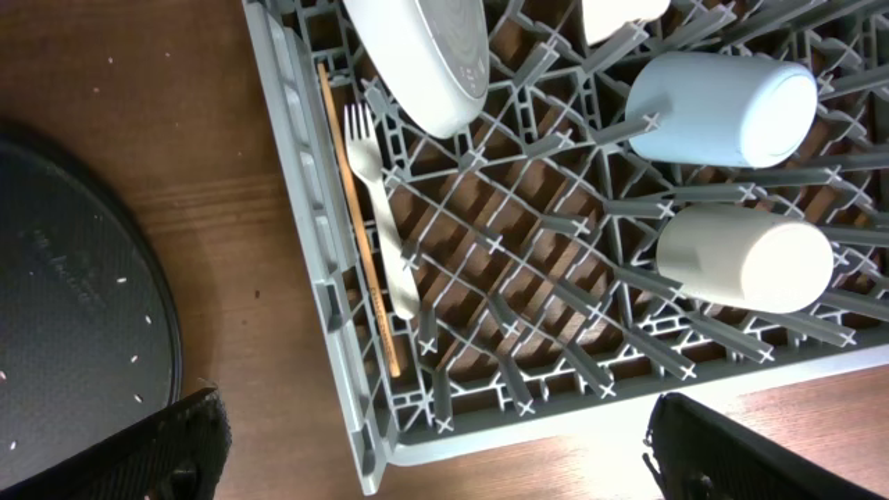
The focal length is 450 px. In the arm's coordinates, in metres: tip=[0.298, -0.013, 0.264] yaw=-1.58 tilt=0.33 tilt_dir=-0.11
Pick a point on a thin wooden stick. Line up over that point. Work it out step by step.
Thin wooden stick: at (361, 238)
Going straight down, the gripper lands at: (430, 262)
Offset right in the picture ≈ -0.051 m
Offset up in the picture ≈ 0.020 m
Picture right, in the arm's axes = (cos(yaw), sin(yaw)) = (cos(-1.58), sin(-1.58)) = (-0.009, -1.000)
Picture up, in the arm's axes = (-sin(yaw), cos(yaw)) = (1.000, -0.009)
Move = offset right × picture right + offset up × picture up = -0.051 × (-0.009, -1.000) + 0.020 × (1.000, -0.009) = (0.020, 0.051) m
Goal = tip + move = (0.298, -0.013) + (0.020, 0.051) = (0.318, 0.038) m
Distance to move = √(0.020² + 0.051²) = 0.055 m
Lined up before moving (within 0.02 m)? 0.055 ≥ 0.02, so no
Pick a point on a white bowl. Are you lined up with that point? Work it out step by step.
White bowl: at (422, 56)
Going straight down, the gripper lands at: (430, 262)
Offset right in the picture ≈ -0.005 m
Offset up in the picture ≈ 0.107 m
Picture right, in the arm's axes = (cos(yaw), sin(yaw)) = (cos(-1.58), sin(-1.58)) = (-0.009, -1.000)
Picture up, in the arm's axes = (-sin(yaw), cos(yaw)) = (1.000, -0.009)
Move = offset right × picture right + offset up × picture up = -0.005 × (-0.009, -1.000) + 0.107 × (1.000, -0.009) = (0.107, 0.004) m
Goal = tip + move = (0.298, -0.013) + (0.107, 0.004) = (0.405, -0.009) m
Distance to move = √(0.107² + 0.004²) = 0.107 m
Lined up (within 0.02 m)? 0.107 ≥ 0.02, so no
